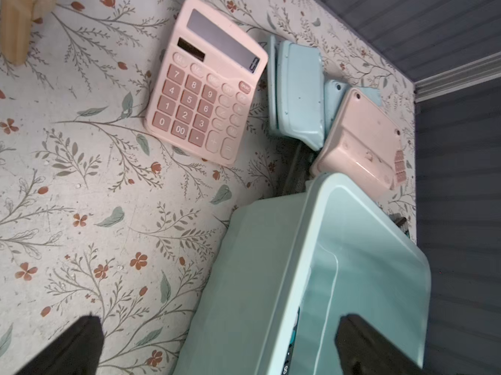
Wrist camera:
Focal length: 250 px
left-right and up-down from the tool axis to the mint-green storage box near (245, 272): 2.8 centimeters to the right / 8.2 centimeters down
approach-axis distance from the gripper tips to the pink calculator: 24.4 centimeters
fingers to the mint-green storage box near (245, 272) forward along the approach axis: 10.9 centimeters
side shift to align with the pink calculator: 1.4 centimeters to the left
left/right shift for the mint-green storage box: 2.8 centimeters to the right
